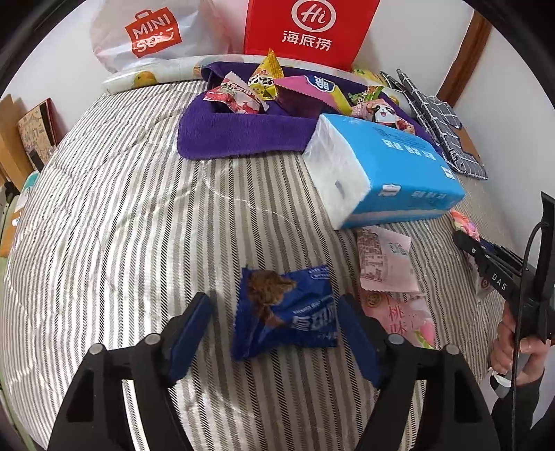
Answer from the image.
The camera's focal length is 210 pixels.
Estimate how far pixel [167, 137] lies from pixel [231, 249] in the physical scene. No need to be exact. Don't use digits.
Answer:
Fifteen centimetres
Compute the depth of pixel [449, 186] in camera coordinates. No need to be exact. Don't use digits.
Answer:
Fifteen centimetres
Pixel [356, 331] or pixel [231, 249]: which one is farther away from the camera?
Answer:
Pixel [231, 249]
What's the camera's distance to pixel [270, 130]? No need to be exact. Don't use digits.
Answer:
Seventeen centimetres
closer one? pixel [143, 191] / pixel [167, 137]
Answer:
Pixel [143, 191]
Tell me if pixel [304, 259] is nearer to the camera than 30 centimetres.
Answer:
Yes
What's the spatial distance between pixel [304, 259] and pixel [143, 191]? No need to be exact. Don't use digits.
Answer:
Fourteen centimetres
